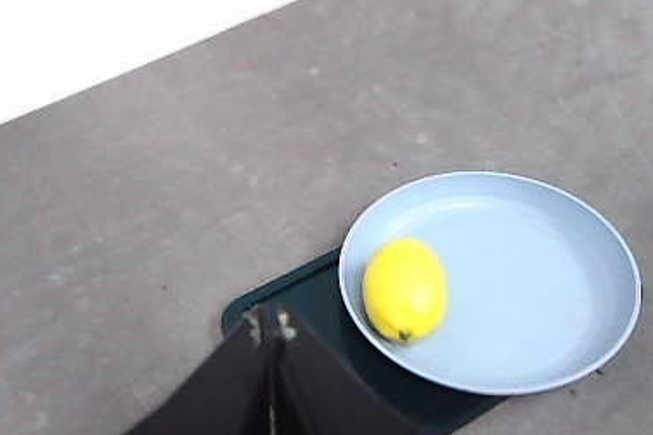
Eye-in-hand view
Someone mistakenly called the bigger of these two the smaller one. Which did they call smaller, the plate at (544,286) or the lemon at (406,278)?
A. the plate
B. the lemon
A. the plate
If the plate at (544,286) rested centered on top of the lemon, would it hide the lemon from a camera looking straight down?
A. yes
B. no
A. yes
